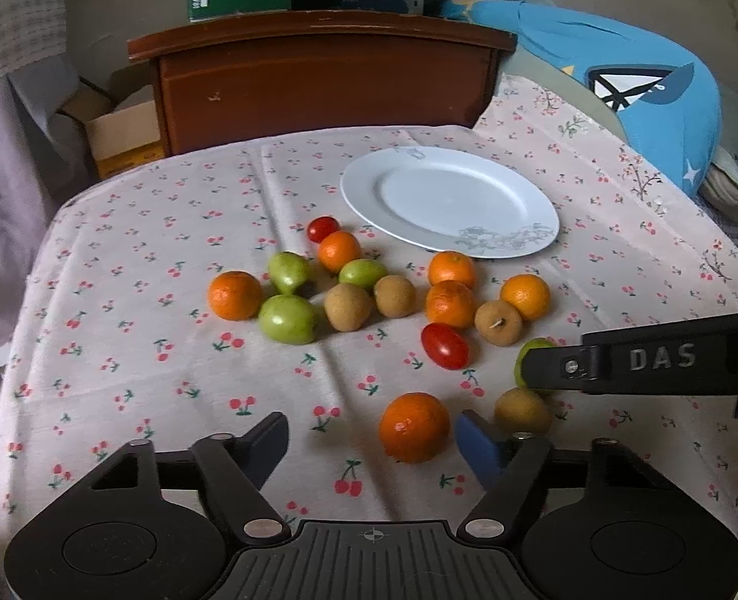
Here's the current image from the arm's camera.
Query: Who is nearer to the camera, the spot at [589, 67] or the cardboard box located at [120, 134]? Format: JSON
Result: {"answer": "spot at [589, 67]"}
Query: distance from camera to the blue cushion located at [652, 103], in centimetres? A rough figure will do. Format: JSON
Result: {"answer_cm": 26}
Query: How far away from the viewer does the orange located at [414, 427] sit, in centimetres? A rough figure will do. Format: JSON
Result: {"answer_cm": 15}
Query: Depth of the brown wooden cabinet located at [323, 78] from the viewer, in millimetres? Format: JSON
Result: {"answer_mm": 405}
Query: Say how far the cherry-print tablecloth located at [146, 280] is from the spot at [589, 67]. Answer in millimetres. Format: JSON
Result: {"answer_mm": 493}
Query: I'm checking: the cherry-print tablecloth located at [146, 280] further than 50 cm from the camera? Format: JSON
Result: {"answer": false}
